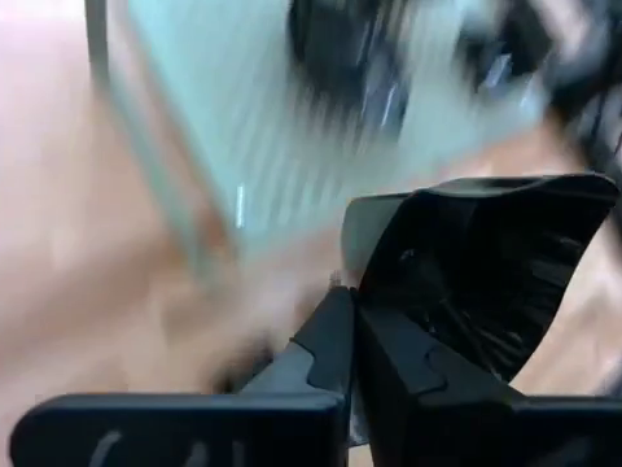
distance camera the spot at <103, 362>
Its depth is about 0.309m.

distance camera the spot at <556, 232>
Its depth is about 0.118m.

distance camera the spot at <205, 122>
Its depth is about 0.235m.

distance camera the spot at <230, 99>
Its depth is about 0.244m.

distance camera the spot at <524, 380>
Its depth is about 0.484m.

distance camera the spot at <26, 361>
Its depth is about 0.289m.

